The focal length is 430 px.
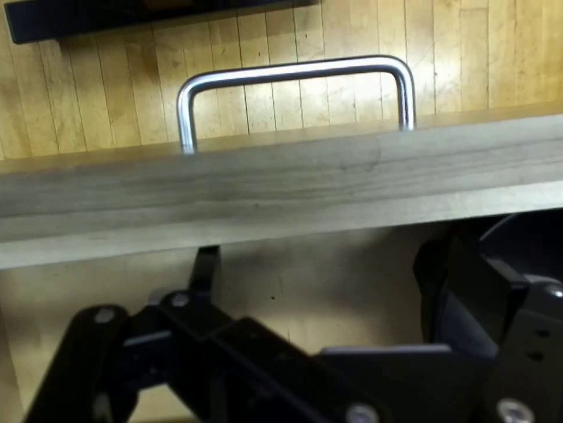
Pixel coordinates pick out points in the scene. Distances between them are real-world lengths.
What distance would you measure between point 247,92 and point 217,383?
2.788 ft

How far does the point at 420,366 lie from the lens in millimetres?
92

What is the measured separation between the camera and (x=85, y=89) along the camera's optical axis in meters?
0.856

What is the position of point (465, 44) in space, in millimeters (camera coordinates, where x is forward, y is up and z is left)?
(916, 349, -383)

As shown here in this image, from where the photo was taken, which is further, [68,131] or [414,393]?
[68,131]

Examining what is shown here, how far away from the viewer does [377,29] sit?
35.19 inches

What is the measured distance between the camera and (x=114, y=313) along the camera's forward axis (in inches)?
4.15

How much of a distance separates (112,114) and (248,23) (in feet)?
1.105

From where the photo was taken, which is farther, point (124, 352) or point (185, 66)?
point (185, 66)

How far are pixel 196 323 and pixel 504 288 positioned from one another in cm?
8.8

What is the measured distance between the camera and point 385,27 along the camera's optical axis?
2.936 feet

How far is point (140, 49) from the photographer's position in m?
0.853

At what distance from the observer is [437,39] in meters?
0.909

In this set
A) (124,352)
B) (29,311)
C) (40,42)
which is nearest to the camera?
(124,352)

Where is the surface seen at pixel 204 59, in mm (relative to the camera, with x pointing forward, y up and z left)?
(870, 312, 160)

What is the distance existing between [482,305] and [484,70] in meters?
0.928

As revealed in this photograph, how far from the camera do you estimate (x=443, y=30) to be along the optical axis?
0.906 m
